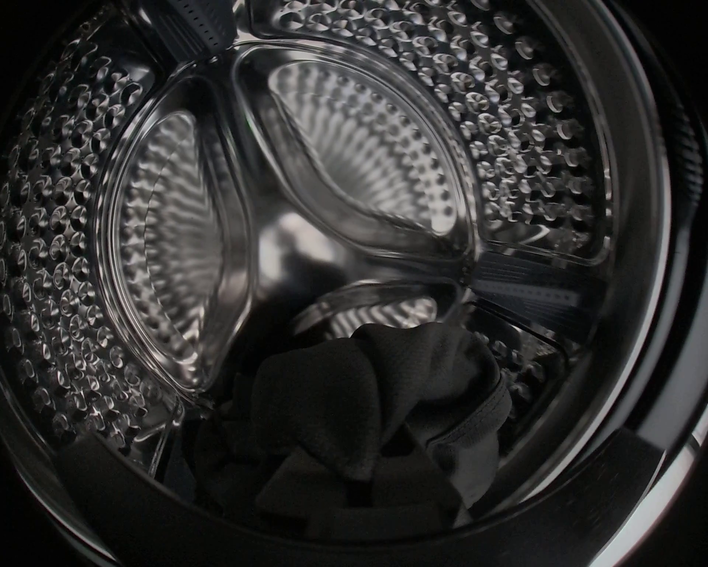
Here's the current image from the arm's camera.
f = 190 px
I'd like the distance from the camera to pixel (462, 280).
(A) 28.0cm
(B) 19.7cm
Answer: A
